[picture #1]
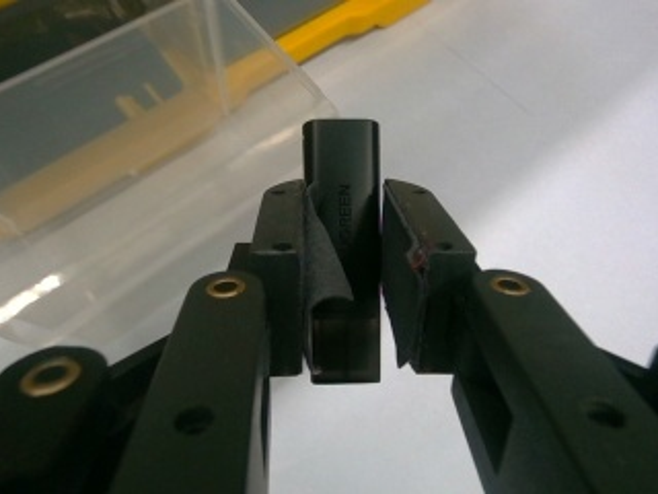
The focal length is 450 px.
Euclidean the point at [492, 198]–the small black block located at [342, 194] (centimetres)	18.8
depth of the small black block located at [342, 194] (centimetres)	9.8
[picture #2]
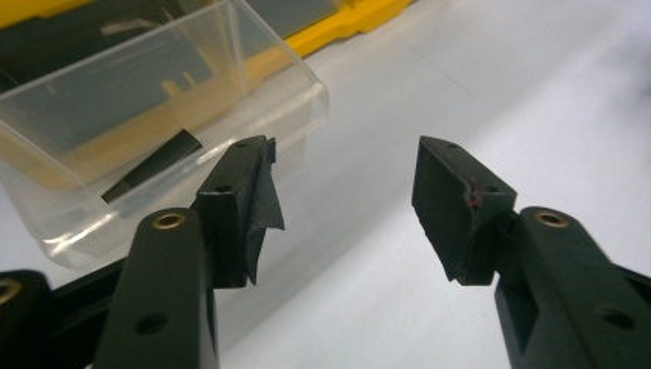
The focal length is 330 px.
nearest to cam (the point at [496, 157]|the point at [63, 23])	point at [63, 23]
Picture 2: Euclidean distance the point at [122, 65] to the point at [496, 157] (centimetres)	25.5
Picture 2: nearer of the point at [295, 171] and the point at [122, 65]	point at [122, 65]
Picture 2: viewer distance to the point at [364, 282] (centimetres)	21.1
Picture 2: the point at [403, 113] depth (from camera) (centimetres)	27.1
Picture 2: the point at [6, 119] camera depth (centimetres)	13.5
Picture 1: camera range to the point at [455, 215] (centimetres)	25.4
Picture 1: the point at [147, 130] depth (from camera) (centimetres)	21.6
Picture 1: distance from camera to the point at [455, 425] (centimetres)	21.0
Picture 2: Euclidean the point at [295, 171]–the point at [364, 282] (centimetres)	9.0
